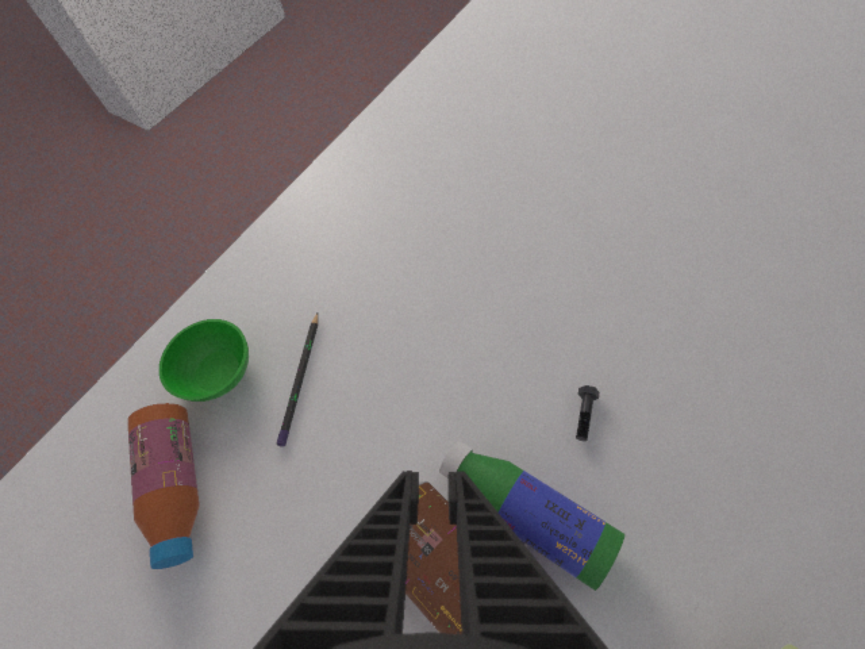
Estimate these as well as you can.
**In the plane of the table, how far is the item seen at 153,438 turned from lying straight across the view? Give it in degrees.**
70°.

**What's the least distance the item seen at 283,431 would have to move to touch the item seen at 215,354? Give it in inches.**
1.8 in.

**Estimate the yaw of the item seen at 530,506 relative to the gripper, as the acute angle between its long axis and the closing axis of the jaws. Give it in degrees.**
34°.

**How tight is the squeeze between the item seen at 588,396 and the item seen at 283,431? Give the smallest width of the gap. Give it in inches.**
9.8 in.

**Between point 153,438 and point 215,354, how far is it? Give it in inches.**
4.2 in.

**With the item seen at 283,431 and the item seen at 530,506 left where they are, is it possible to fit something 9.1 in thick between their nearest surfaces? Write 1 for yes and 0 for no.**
0

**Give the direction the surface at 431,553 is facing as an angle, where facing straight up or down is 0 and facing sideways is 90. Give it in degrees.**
3°.

